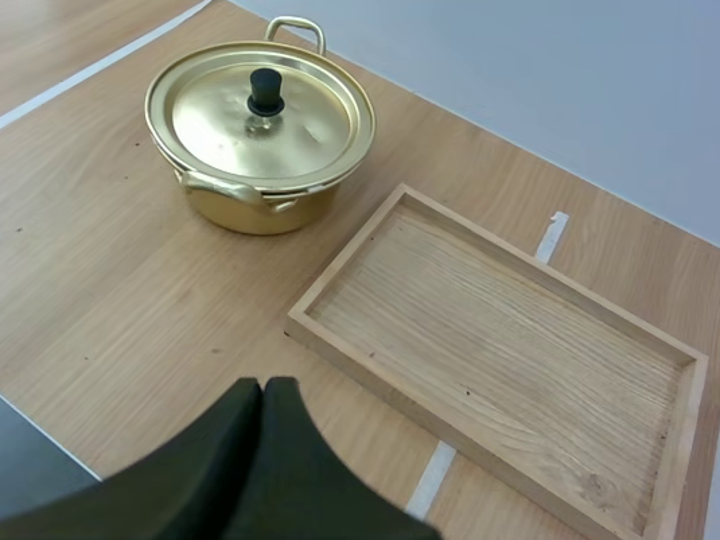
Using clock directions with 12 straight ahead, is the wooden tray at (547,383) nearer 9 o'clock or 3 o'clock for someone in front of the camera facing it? 9 o'clock
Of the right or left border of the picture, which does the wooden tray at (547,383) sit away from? left
